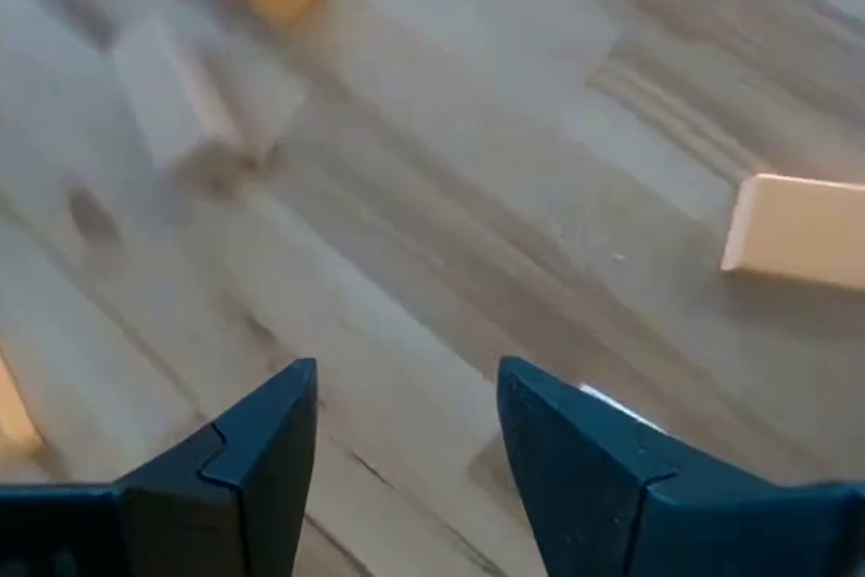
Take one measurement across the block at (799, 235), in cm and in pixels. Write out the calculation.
True span ~ 3.0 cm
Edges: (793, 278), (807, 180)
Apparent span = sqrt((807 - 793)**2 + (278 - 180)**2) = 99 px
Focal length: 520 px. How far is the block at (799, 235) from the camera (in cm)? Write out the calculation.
Depth = focal length * true span / apparent span = 520 * 3.0 / 99 = 15.8 cm
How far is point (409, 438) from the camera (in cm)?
20.1
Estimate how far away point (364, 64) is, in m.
0.212
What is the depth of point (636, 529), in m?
0.061
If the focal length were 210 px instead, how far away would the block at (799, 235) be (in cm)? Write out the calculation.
Depth = focal length * true span / apparent span = 210 * 3.0 / 99 = 6.4 cm
